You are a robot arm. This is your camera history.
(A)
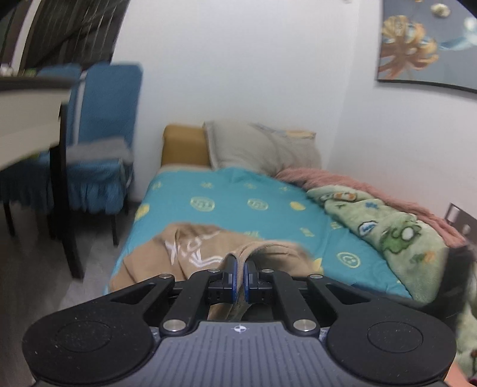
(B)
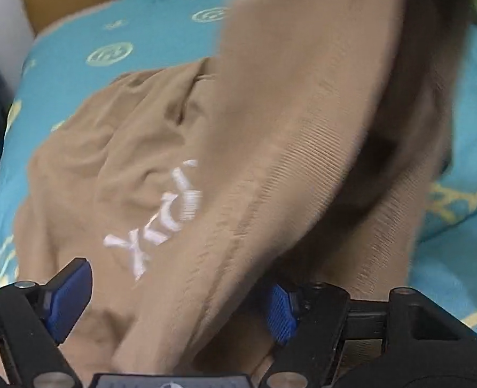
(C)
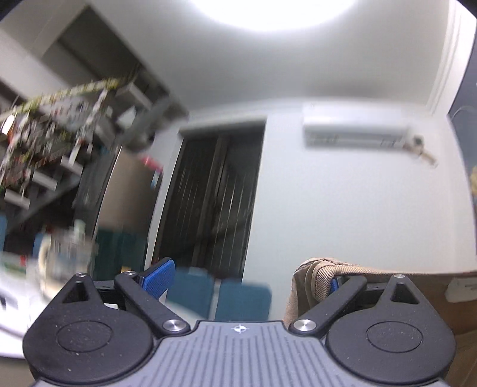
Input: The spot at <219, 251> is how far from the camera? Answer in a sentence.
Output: That's 175.0 cm.
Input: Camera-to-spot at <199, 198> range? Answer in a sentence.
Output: Its depth is about 202.7 cm.
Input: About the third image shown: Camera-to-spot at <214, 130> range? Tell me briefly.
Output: 219.5 cm.
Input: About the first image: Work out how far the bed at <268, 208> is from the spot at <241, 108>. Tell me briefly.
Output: Close to 74.4 cm.
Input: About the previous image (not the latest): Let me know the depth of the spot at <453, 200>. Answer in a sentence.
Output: That's 26.2 cm.
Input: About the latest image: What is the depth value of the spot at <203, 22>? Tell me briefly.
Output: 115.8 cm.
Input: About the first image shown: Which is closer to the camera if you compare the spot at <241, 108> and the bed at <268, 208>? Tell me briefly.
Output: The bed at <268, 208>, I think.
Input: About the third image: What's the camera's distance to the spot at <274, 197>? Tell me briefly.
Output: 164.2 cm from the camera.
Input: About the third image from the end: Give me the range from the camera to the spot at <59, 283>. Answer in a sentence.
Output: I'd estimate 65.6 cm.
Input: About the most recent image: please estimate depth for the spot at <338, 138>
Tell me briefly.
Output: Somewhere near 154.3 cm.
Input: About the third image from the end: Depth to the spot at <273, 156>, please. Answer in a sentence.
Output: I'd say 114.4 cm.
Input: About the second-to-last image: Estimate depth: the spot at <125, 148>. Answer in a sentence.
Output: The camera is 34.3 cm from the spot at <125, 148>.
